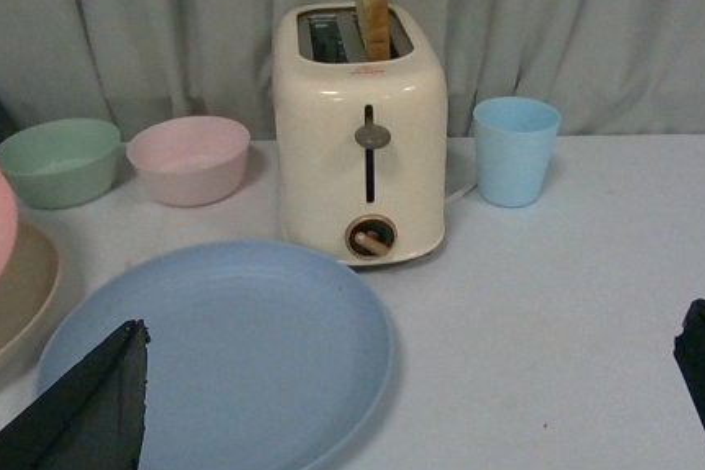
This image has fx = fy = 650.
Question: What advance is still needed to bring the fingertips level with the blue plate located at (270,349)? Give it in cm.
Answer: roughly 25.4 cm

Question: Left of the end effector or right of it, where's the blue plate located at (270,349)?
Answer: left

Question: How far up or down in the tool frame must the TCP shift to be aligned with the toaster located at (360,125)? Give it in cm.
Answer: down: 12.6 cm

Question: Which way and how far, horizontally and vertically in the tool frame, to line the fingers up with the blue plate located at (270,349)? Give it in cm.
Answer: left: 5.3 cm; down: 25.8 cm

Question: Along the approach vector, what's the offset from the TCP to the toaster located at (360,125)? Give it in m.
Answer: roughly 0.336 m

